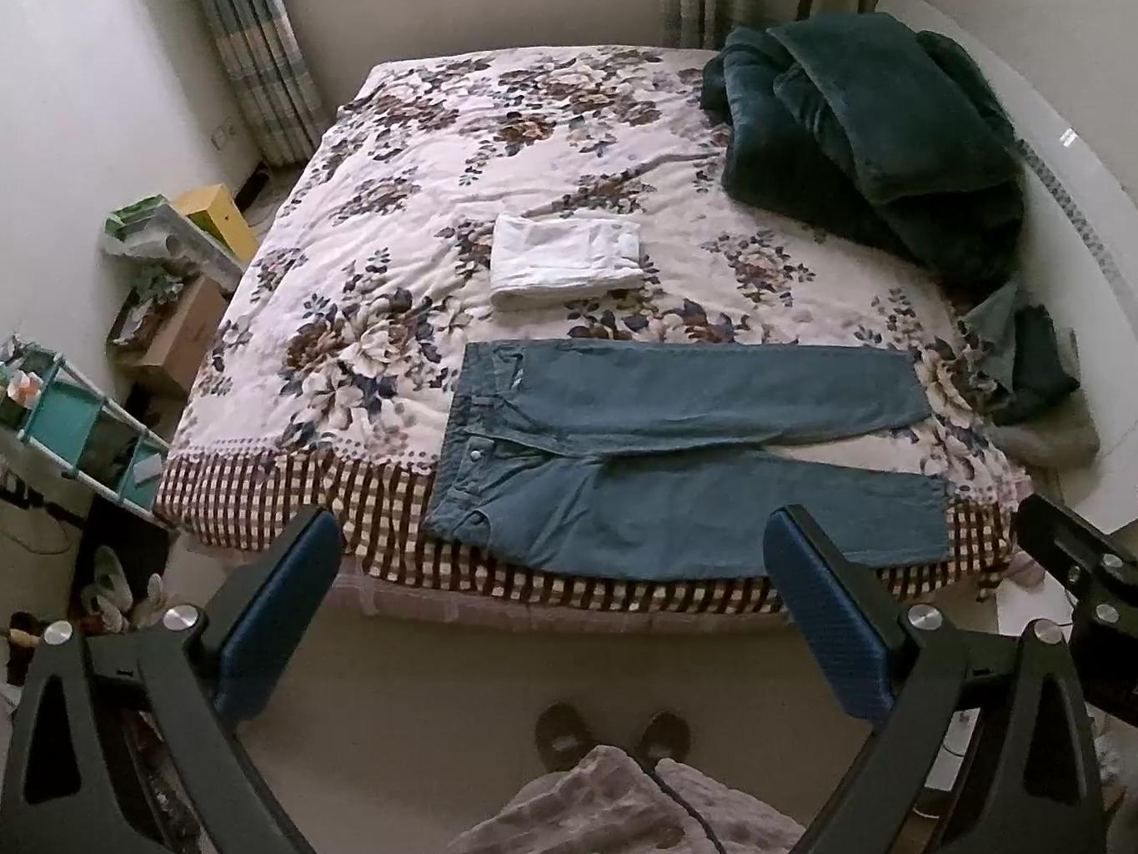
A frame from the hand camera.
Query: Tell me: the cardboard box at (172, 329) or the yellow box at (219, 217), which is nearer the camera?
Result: I'd say the cardboard box.
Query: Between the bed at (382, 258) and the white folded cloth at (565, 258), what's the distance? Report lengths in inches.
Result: Around 15.7in.
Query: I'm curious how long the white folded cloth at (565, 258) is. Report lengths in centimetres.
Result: 28.4cm, roughly.
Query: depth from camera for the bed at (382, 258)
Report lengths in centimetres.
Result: Depth: 103.8cm.
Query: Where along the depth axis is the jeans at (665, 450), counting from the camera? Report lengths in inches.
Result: The depth is 29.2in.
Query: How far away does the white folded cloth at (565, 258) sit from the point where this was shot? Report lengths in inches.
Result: Close to 37.7in.
